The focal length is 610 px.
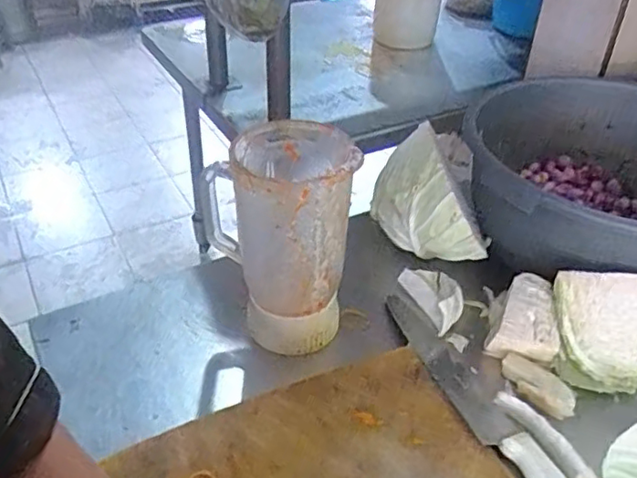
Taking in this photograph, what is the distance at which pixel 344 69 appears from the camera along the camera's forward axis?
4.136 ft

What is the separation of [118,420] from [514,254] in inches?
18.85

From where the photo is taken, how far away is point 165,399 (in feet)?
2.025

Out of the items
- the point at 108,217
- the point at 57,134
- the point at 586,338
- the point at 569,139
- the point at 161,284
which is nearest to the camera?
the point at 586,338

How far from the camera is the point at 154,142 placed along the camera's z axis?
2.669 m

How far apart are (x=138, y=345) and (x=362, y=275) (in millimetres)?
277

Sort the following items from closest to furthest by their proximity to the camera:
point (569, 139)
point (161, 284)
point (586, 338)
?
point (586, 338) → point (161, 284) → point (569, 139)

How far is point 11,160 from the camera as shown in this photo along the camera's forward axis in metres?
2.590

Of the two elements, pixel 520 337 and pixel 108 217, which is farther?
pixel 108 217

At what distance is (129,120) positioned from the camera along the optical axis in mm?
2815

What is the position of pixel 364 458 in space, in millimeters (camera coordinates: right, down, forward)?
(41, 194, 543)

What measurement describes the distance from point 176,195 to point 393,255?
177.2 centimetres

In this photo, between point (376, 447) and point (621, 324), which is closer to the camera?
point (376, 447)

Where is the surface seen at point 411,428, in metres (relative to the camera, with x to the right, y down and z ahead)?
(0.086, 0.175, 0.569)

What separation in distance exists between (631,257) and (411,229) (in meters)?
0.238

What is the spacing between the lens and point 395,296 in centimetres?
73.9

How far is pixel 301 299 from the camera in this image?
61.7cm

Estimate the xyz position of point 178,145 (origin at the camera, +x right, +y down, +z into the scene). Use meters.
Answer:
(-0.600, -0.401, 2.634)

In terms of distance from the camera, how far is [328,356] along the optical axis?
0.650 meters

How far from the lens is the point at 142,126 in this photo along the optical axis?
2.761 m

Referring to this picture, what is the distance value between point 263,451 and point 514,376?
0.884 ft

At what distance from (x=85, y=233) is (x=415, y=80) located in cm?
142.4

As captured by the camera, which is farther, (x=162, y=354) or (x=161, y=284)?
(x=161, y=284)
